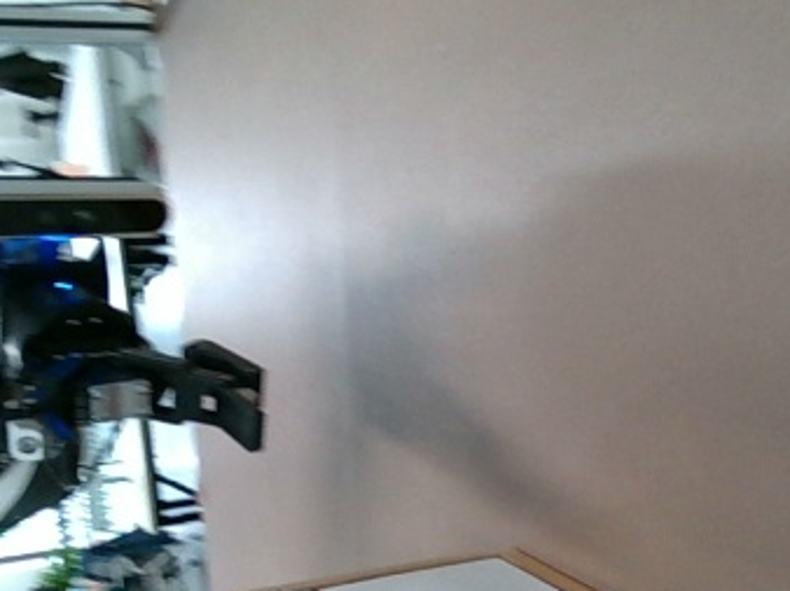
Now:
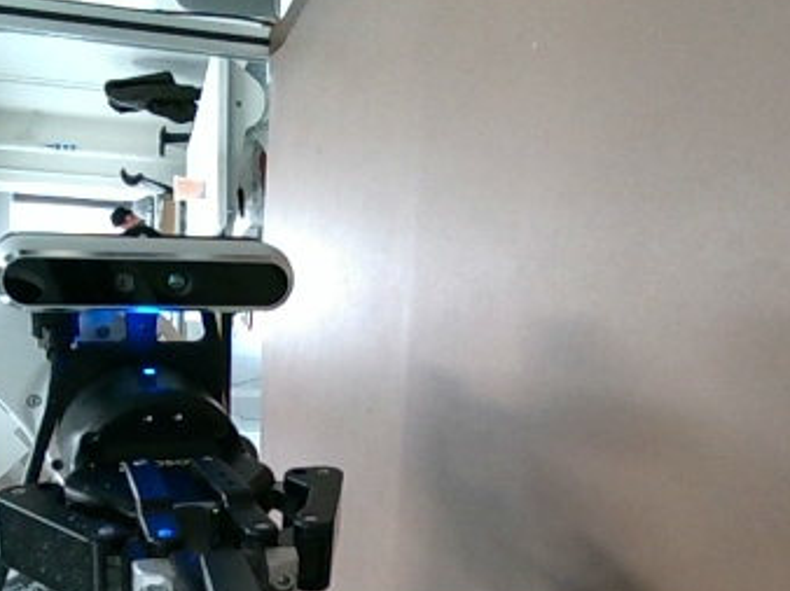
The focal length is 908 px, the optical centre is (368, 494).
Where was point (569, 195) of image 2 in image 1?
[489, 182]
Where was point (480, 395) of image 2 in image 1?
[424, 364]
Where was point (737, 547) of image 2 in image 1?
[674, 476]
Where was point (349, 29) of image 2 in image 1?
[241, 18]
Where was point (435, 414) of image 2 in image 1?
[381, 384]
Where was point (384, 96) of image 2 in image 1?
[288, 85]
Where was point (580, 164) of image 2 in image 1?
[497, 155]
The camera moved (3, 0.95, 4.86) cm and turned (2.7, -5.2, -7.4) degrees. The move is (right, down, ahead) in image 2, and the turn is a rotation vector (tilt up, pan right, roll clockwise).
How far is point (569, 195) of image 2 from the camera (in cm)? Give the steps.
Same point in image 1: (489, 182)
Lens distortion: small
Without the rotation = (489, 182) rotated by (-2.7, 5.2, 7.4) degrees = (608, 247)
Disparity in y = 247 − 195 = 52 px
Pixels from centre = 247 − 494 = -247 px
Depth = (focal length × move down − pixels from centre × move ahead) ÷ disparity = (908 × 0.95 − (-247) × 4.86) ÷ 52 = (862.6 − (-1200.42)) ÷ 52 = 2063.02 ÷ 52 = 39.7 cm
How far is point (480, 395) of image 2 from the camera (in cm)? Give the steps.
Same point in image 1: (424, 364)
Lens distortion: small
Without the rotation = (424, 364) rotated by (-2.7, 5.2, 7.4) degrees = (520, 420)
Disparity in x = 520 − 480 = 40 px
Pixels from centre = 520 − 368 = 152 px
Depth = (focal length × move right − pixels from centre × move ahead) ÷ disparity = (908 × 3 − 152 × 4.86) ÷ 40 = (2724 − 738.72) ÷ 40 = 1985.28 ÷ 40 = 49.6 cm
